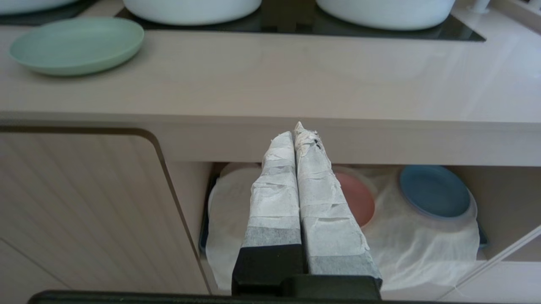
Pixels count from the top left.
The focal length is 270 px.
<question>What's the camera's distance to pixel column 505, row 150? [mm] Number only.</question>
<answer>429</answer>
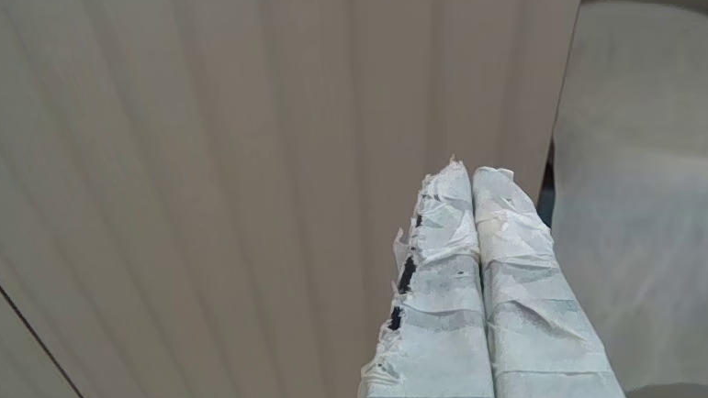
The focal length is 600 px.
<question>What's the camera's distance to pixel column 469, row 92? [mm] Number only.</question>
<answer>346</answer>
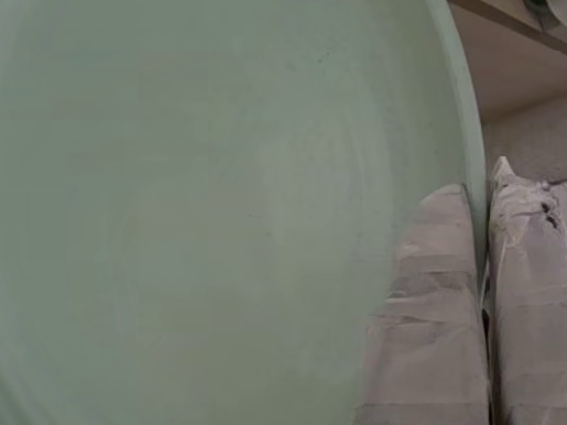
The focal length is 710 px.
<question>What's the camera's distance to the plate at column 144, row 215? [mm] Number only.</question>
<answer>224</answer>
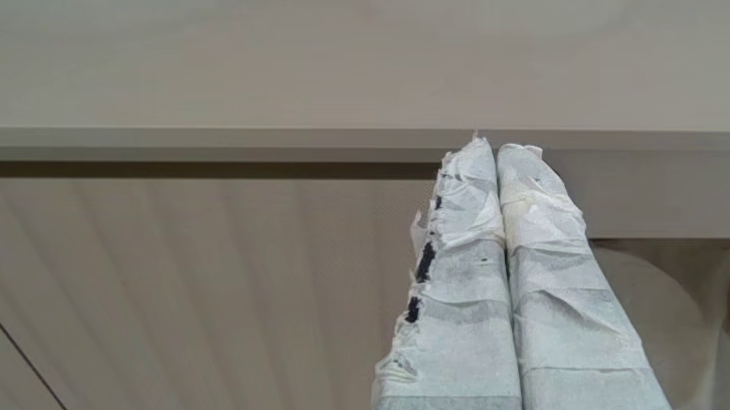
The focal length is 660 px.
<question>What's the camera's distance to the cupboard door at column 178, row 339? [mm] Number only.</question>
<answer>517</answer>
